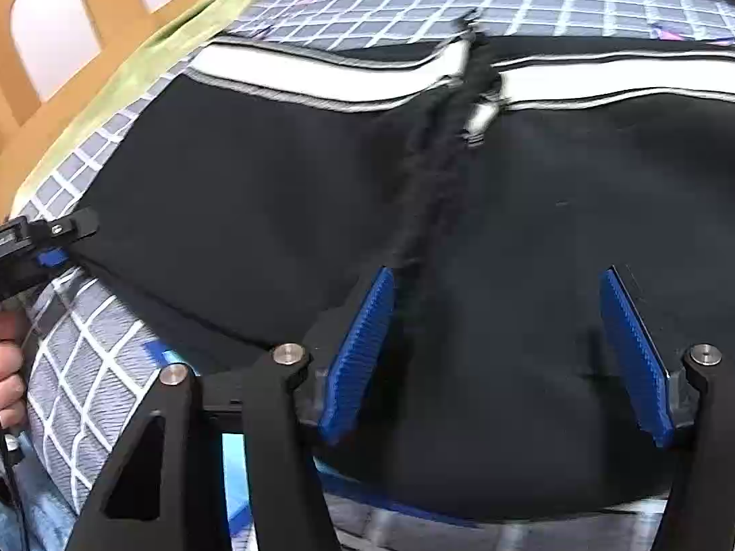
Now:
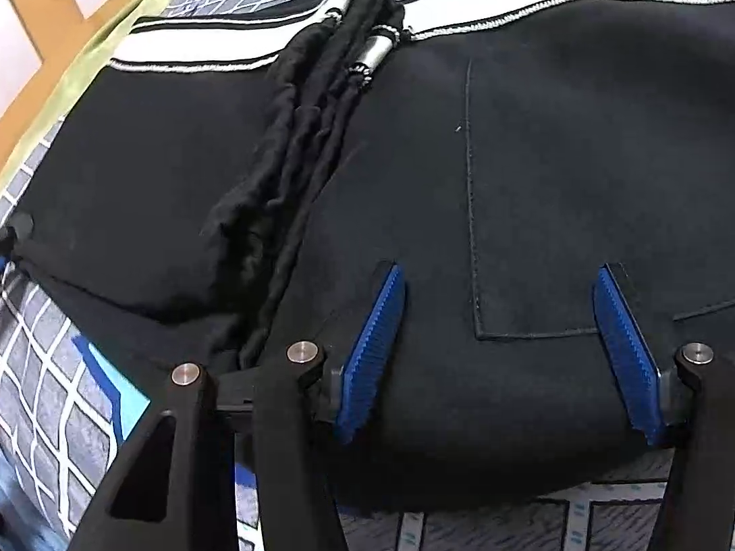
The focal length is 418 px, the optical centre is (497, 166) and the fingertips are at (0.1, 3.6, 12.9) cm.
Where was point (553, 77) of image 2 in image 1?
[632, 161]
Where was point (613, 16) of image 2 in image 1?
[687, 110]
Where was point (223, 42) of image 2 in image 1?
[315, 77]
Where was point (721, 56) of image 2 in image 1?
out of view
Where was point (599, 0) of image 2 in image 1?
[676, 95]
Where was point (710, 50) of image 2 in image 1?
out of view
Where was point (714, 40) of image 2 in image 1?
out of view
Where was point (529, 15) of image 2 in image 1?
[615, 101]
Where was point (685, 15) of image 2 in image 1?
out of view
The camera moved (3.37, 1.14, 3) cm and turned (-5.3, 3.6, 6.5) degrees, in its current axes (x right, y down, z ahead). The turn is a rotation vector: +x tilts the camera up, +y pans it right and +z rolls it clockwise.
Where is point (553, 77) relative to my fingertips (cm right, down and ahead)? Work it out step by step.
In image 1: (632, 161)
Lens distortion: too large to triangulate
Estimated depth ≈ 17.2 cm
Right of the camera = (x − centre x) × depth / focal length = (553 − 497) × 17.2 / 418 = 2.3 cm
Down from the camera = (y − centre y) × depth / focal length = (77 − 166) × 17.2 / 418 = -3.7 cm
From the fingertips = (right, down, depth) − fingertips = (2.3, -3.7, 17.2) − (0.1, 3.6, 12.9) = (2.2, -7.3, 4.3) cm
Is that point where the fingertips would close? no
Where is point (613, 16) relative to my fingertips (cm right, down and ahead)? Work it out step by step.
In image 1: (687, 110)
Lens distortion: too large to triangulate
Estimated depth ≈ 18.1 cm
Right of the camera ≈ 5.4 cm
Down from the camera ≈ -7.0 cm
From the fingertips = (right, down, depth) − fingertips = (5.4, -7.0, 18.1) − (0.1, 3.6, 12.9) = (5.3, -10.6, 5.2) cm
Is that point where the fingertips would close? no
